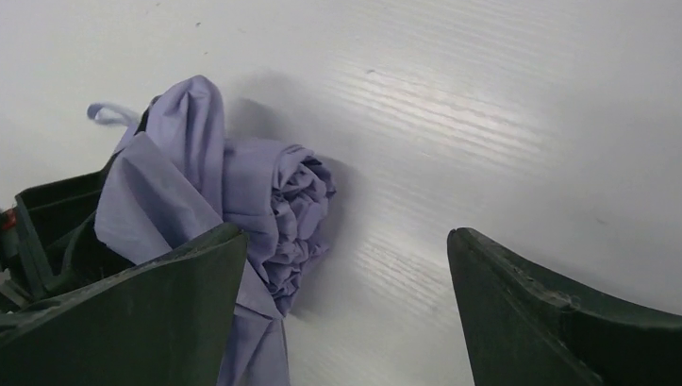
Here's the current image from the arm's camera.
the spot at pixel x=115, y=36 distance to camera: 35 centimetres
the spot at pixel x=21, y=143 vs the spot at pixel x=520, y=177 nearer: The spot at pixel x=520, y=177
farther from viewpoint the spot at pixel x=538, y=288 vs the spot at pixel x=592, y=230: The spot at pixel x=592, y=230
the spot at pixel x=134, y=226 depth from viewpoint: 18 centimetres
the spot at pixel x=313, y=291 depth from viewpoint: 27 centimetres
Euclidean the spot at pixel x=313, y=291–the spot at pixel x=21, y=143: 35 centimetres
